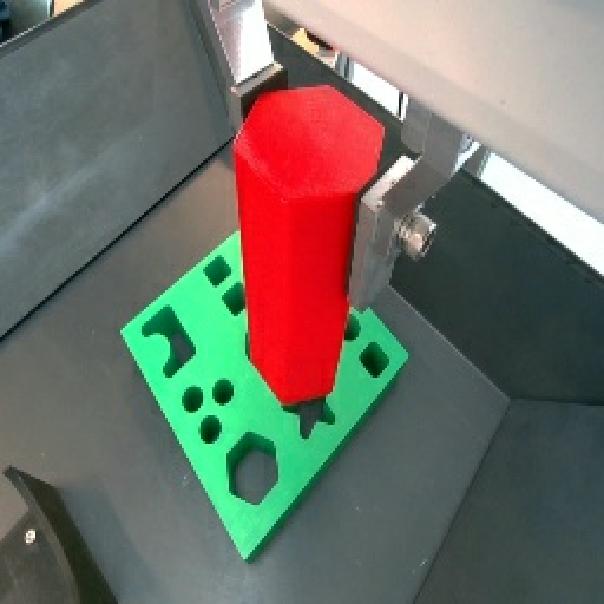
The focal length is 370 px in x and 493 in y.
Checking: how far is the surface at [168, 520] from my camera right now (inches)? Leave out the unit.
15.0
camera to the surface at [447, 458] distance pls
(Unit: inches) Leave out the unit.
16.2
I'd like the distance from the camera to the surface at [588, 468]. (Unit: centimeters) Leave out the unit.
33.7
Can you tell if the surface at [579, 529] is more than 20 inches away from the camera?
nope
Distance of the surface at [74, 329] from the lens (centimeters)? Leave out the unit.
46.4
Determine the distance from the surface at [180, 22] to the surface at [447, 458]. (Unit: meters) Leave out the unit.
0.583
